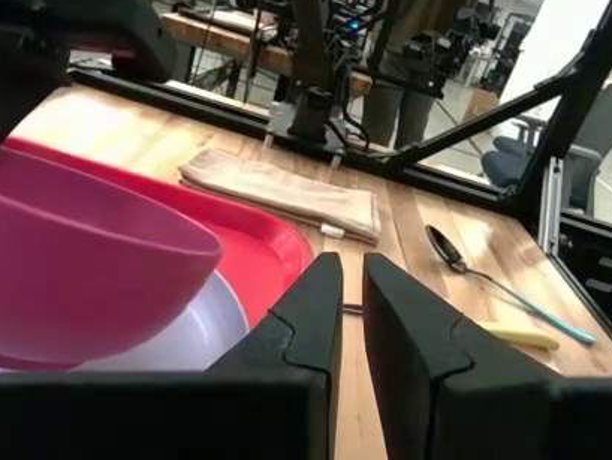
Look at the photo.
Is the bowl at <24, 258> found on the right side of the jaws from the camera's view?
no
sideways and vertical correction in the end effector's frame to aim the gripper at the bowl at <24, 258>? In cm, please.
The sideways and vertical offset from the gripper's axis to the bowl at <24, 258> is 11.0cm left and 2.2cm down.
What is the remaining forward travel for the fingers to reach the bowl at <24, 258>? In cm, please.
The fingertips would come level with the bowl at <24, 258> after a forward move of 5.1cm.
